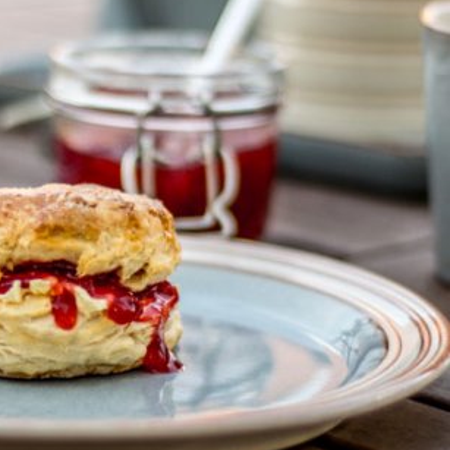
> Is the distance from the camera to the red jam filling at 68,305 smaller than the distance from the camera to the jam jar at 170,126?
Yes.
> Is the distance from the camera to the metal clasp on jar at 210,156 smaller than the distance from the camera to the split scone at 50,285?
No.
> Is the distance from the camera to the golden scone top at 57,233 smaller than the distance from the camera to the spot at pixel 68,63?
Yes.
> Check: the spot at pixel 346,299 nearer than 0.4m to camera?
No.
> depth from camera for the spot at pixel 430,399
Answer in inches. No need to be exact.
Roughly 32in from the viewpoint.
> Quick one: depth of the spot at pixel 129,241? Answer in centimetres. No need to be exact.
Around 79cm.
